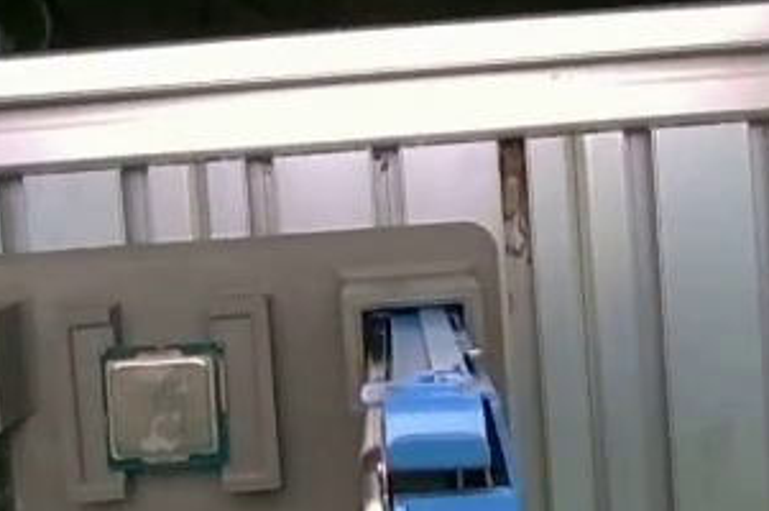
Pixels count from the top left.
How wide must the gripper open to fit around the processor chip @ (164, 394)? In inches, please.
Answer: Best guess: 1.4 inches.
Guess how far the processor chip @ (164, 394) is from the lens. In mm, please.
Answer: It's 300 millimeters away.
